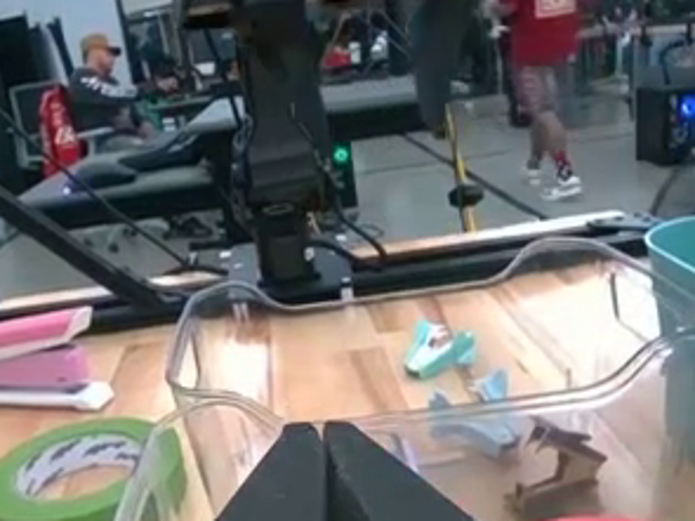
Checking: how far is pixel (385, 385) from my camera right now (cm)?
57.0
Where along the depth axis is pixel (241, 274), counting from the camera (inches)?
31.2
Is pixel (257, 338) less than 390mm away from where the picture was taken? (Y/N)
N
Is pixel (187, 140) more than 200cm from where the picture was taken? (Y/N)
N
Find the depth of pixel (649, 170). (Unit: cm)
422.0
